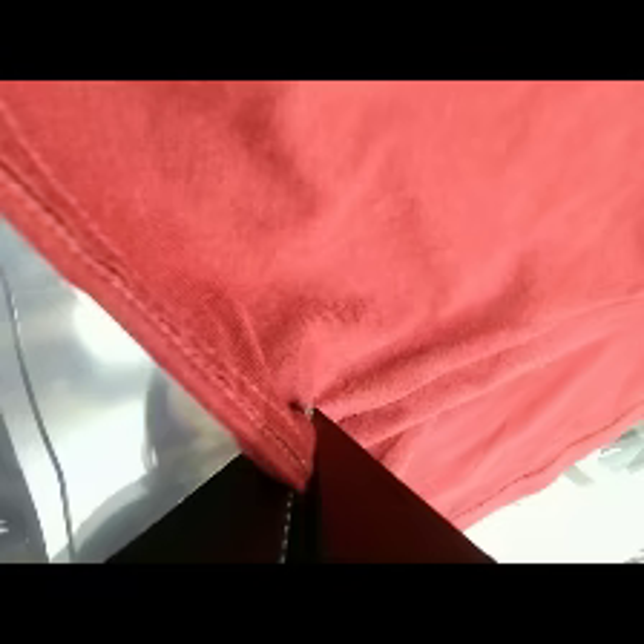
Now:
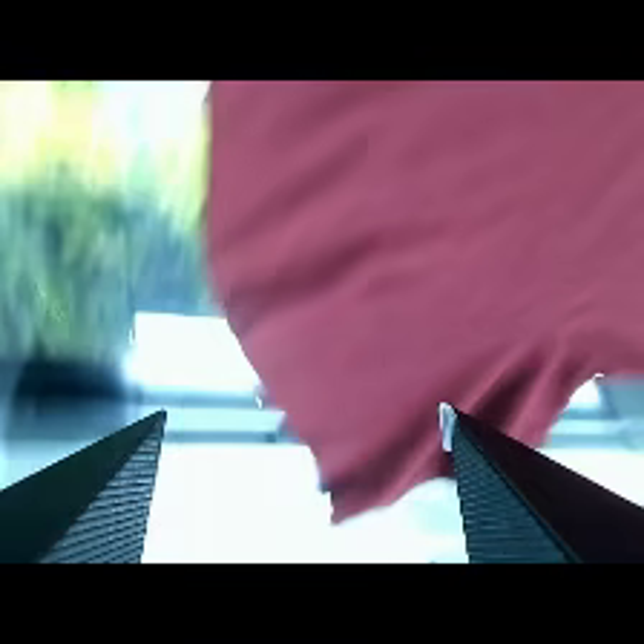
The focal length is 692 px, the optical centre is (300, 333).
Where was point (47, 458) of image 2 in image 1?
out of view
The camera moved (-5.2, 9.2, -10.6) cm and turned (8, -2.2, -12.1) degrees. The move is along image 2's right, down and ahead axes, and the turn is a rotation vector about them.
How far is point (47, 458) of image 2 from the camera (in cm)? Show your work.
Same point in image 1: out of view, so can't triangulate
Depth ~ 35.4 cm
